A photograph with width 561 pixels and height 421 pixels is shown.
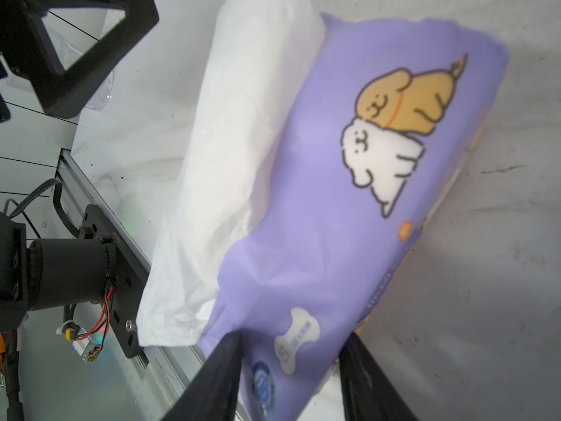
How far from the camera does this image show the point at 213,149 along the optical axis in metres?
0.078

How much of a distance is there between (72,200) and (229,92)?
463mm

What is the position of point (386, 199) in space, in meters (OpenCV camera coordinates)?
(0.027, -0.003, 0.059)

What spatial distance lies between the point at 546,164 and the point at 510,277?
43mm

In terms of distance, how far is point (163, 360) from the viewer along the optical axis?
8.52 inches

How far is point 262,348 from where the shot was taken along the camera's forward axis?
0.078 meters

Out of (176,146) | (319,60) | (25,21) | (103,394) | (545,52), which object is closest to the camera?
(319,60)

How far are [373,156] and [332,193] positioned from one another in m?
0.014

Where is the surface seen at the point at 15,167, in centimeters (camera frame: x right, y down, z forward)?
(-46.0, -7.0, 43.2)

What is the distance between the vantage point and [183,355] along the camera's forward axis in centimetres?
20.1

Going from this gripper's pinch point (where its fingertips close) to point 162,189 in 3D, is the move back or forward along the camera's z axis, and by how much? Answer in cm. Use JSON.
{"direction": "forward", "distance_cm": 15.0}

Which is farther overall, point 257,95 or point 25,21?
point 25,21

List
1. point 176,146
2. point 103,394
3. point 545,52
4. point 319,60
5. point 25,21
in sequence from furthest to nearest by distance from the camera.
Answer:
point 103,394, point 176,146, point 25,21, point 545,52, point 319,60

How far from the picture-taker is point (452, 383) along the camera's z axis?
0.094m

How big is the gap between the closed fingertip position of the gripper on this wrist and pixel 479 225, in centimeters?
9.1

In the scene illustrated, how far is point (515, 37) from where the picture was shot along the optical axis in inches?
3.74

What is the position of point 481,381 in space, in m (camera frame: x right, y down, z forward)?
(0.079, 0.063, 0.089)

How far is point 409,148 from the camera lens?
0.056 metres

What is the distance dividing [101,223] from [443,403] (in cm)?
35.8

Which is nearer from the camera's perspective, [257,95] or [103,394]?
[257,95]

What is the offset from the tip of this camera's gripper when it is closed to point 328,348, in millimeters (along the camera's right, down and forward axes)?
(9, -12, -25)

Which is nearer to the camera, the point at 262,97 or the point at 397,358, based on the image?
the point at 262,97

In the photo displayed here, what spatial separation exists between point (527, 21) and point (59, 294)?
0.373 meters

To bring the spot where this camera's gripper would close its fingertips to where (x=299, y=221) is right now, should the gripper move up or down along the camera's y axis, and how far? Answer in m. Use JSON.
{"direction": "up", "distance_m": 0.048}

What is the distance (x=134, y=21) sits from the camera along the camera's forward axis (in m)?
0.123

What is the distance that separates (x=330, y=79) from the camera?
2.63 inches
